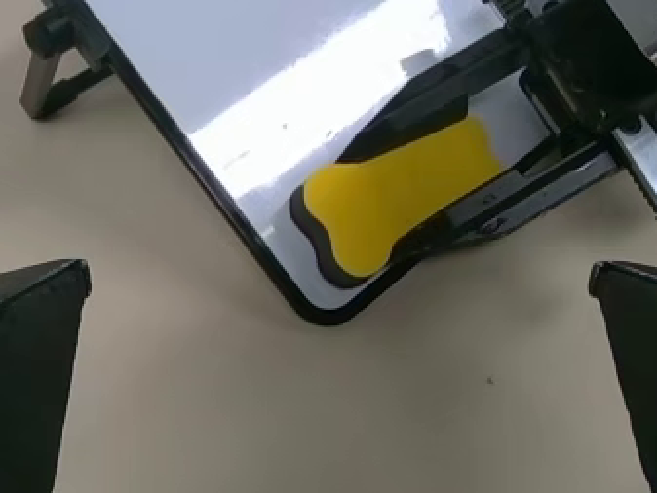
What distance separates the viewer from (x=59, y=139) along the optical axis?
330 millimetres

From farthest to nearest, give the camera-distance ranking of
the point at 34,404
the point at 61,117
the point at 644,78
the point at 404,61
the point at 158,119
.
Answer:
1. the point at 61,117
2. the point at 404,61
3. the point at 158,119
4. the point at 644,78
5. the point at 34,404

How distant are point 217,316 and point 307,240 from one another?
4.2 centimetres

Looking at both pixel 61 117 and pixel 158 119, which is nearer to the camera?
pixel 158 119

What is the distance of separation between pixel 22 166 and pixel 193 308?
116mm

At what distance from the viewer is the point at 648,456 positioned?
0.094 meters

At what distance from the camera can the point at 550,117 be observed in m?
0.246

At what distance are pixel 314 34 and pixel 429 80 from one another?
0.170 feet

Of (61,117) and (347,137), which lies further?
(61,117)

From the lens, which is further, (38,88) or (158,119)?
(38,88)

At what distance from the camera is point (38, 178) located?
12.44 inches

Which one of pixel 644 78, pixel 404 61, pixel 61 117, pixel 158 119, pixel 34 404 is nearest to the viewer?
pixel 34 404

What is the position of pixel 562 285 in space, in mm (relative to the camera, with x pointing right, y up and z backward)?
(77, -13, -260)

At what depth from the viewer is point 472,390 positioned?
23.7 centimetres

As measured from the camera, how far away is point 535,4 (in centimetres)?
23.2

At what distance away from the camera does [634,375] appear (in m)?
0.098

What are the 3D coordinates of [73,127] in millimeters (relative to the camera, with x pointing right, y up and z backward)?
(-114, 53, -334)

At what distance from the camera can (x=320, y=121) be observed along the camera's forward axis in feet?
0.858

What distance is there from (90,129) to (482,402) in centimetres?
20.5

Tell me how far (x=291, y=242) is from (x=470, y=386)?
7.1 centimetres

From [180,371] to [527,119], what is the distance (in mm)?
149

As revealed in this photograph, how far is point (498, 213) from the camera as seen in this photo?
232 mm

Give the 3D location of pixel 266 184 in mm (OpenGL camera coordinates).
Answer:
(-21, 20, -250)
